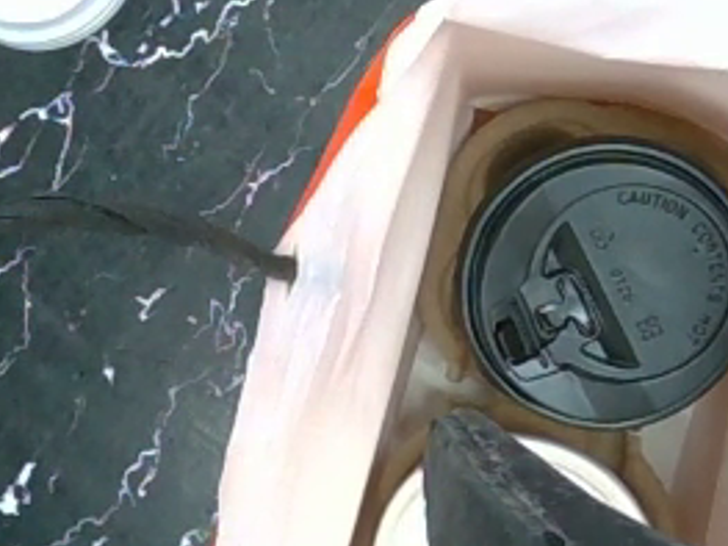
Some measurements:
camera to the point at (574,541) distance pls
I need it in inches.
3.9
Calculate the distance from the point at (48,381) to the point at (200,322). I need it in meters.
0.072
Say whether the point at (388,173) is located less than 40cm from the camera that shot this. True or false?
true
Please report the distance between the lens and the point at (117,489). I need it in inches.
19.7
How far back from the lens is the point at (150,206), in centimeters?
49.5
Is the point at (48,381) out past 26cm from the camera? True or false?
true
